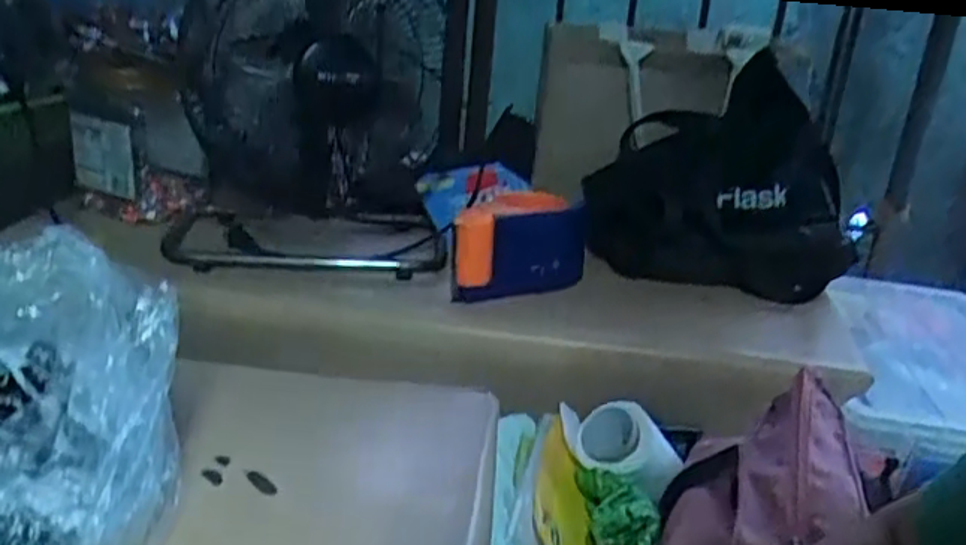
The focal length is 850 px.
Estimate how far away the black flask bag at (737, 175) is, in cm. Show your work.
Endpoints: (593, 255), (818, 126)
Actual size ≈ 27.8 cm
Size in the image = √((818 − 593)² + (255 − 126)²) = 259 px
Distance = focal length × actual size ÷ size in the image = 850 × 27.8 ÷ 259 = 91.2 cm
